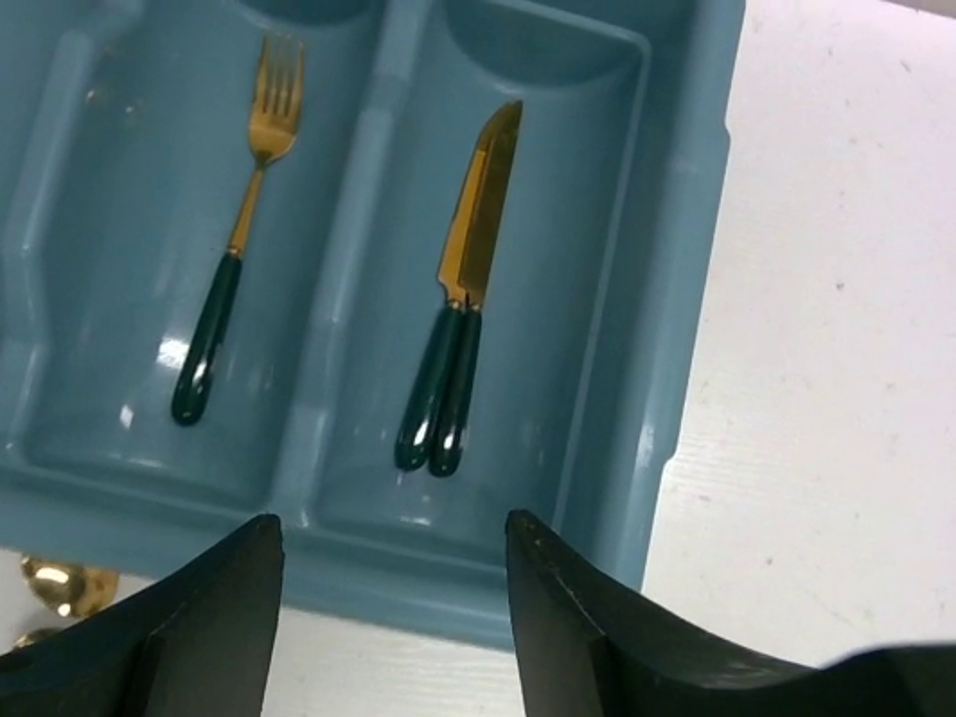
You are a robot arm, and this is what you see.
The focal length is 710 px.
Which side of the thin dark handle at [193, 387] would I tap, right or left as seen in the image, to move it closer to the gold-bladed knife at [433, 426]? left
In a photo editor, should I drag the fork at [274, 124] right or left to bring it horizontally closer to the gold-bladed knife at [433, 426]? right
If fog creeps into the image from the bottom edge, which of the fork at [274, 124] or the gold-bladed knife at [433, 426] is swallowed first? the gold-bladed knife
